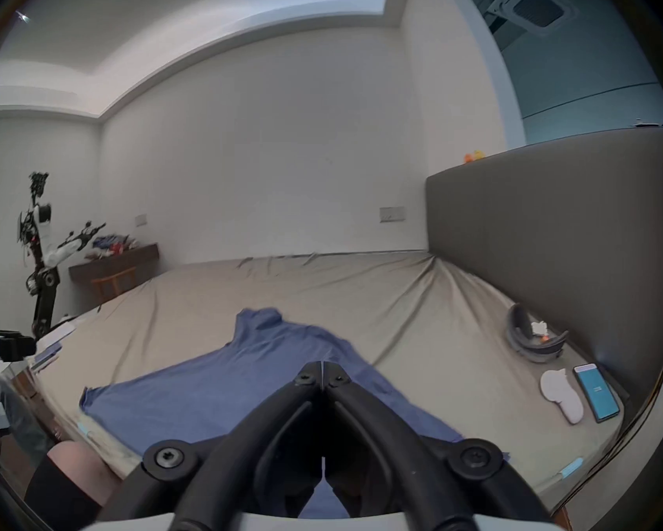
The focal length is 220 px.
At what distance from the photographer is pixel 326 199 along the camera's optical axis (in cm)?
143.7

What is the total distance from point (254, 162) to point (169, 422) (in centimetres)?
153.7

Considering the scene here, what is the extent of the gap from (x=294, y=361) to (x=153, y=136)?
2.224m

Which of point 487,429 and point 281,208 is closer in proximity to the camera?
point 487,429

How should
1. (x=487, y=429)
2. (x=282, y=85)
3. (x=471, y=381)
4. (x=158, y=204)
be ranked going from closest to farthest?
(x=487, y=429) < (x=471, y=381) < (x=282, y=85) < (x=158, y=204)

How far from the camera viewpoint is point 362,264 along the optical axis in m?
1.196

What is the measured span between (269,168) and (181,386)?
1.399 meters

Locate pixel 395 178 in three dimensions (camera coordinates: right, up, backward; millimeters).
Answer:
(427, 572, -1371)

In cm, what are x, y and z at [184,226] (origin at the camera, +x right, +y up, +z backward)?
(-119.3, 32.9, -154.3)

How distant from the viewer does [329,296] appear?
0.807 metres

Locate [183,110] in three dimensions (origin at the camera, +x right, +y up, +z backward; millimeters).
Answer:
(-1222, 1317, -1292)

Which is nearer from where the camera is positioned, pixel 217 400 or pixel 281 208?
pixel 217 400

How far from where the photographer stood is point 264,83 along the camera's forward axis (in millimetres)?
1237

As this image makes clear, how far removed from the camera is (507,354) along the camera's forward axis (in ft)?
1.211

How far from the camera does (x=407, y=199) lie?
4.588 ft

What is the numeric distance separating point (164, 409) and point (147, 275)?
6.526ft

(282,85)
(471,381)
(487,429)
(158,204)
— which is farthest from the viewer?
(158,204)

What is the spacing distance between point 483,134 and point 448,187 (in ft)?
1.115

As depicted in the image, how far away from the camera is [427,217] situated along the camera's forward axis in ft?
4.522

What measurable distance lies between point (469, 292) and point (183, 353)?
930 millimetres

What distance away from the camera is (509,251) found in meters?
0.584

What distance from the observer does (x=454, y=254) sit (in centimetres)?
102.6

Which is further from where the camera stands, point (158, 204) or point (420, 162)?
point (158, 204)
